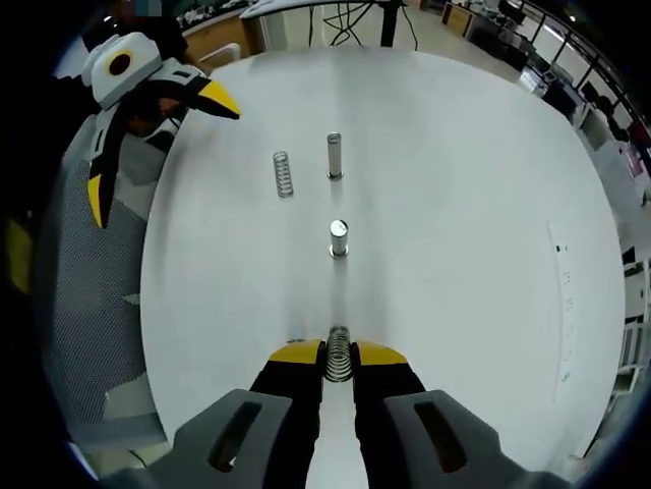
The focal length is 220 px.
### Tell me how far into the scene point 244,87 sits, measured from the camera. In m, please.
0.275

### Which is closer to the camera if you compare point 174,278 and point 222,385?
point 222,385

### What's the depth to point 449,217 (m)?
0.201

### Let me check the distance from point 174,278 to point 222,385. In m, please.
0.125

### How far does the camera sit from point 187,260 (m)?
0.195

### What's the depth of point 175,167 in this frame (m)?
0.232

